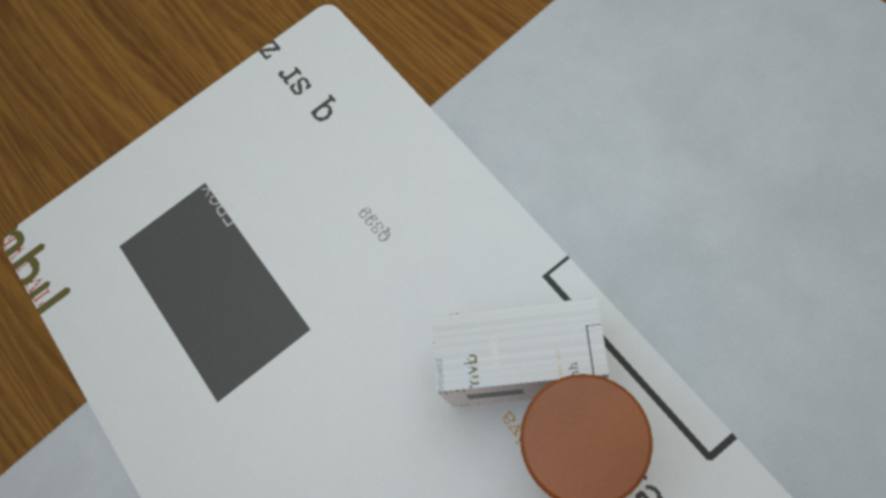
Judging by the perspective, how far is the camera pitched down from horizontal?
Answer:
68 degrees.
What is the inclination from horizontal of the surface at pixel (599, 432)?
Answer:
0 degrees.
